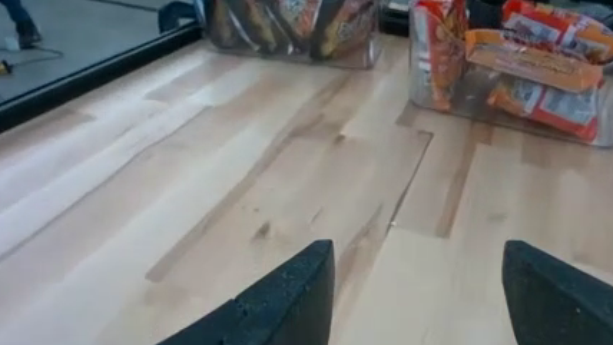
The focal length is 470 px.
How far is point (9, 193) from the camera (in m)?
0.343
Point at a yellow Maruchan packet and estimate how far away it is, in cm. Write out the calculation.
Pixel: (499, 52)
Edges: (465, 39), (599, 81)
Size in pixels = sqrt((599 - 465)^2 + (81 - 39)^2) = 140 px
Physical size ≈ 13.5 cm
Depth = focal length * physical size / size in pixels = 470 * 13.5 / 140 = 45.3 cm
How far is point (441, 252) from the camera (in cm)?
32.8
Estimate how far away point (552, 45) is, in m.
0.444
